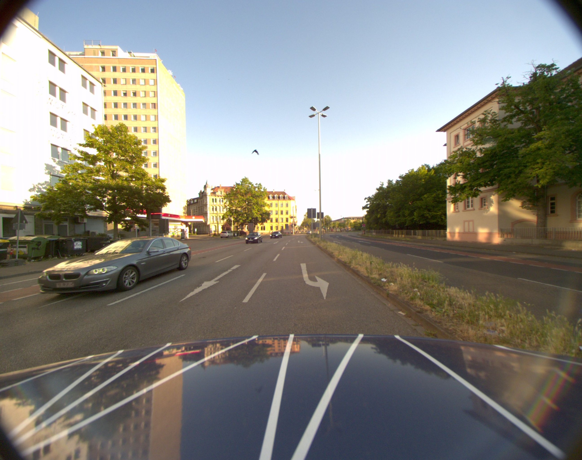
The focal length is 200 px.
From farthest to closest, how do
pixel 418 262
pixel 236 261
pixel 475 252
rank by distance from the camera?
pixel 475 252 → pixel 236 261 → pixel 418 262

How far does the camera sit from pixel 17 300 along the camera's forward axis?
5680mm

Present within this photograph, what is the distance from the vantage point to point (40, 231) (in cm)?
1718

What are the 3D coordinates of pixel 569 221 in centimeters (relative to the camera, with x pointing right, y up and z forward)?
(2108, 79, 1555)

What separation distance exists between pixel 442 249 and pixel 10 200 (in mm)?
33464

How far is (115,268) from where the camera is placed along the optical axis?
544 cm

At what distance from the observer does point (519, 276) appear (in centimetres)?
693

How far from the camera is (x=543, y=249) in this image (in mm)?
13952

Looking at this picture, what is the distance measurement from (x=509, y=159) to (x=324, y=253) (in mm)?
15864

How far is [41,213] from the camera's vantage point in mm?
16205

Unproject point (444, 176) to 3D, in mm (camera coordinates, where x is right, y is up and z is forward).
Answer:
(12935, 4728, 17361)

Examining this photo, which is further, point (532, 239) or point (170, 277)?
point (532, 239)

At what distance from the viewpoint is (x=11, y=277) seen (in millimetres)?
8672

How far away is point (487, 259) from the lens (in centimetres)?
1071

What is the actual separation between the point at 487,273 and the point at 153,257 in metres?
11.6

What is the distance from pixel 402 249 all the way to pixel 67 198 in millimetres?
24785

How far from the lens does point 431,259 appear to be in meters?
10.8

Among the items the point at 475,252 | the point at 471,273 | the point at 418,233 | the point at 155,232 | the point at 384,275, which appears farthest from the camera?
the point at 418,233

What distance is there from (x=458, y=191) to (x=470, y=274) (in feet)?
48.2

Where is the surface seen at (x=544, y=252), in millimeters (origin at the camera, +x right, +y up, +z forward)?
(15699, -1249, 12696)

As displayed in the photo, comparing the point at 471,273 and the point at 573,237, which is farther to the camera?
the point at 573,237

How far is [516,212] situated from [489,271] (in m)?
15.3

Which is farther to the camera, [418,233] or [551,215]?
[418,233]
